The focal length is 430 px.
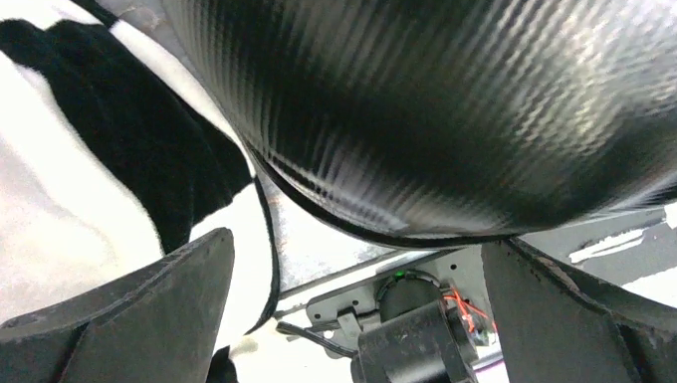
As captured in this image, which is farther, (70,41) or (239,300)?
(239,300)

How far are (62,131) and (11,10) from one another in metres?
0.11

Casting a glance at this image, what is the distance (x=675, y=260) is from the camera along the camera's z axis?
1.308 ft

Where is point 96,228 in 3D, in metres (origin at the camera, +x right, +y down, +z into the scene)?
(-0.110, 0.017, 0.202)

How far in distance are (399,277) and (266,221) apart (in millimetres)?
135

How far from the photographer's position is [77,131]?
22.1 cm

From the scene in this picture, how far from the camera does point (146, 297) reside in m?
0.09

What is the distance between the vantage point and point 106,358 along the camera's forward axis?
0.08 metres

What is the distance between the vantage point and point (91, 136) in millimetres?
228

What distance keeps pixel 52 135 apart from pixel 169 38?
0.20 metres

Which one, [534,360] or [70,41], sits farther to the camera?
[70,41]

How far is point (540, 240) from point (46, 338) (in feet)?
1.35

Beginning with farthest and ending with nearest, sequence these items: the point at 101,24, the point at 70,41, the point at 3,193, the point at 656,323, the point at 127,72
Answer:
the point at 101,24
the point at 127,72
the point at 70,41
the point at 3,193
the point at 656,323

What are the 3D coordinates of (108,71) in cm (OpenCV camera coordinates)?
(-14.5, -7.6, 27.4)

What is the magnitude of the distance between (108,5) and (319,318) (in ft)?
1.11

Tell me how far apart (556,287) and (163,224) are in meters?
0.21

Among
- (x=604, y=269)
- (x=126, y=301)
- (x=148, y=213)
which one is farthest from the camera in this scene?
(x=604, y=269)

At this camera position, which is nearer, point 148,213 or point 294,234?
point 148,213

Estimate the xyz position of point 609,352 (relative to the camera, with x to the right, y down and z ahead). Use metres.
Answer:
(0.045, 0.027, 0.069)

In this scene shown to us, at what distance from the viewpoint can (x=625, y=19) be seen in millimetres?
61

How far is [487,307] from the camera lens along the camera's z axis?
0.42 metres

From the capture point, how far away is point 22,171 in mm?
180

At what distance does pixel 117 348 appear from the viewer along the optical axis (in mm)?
81
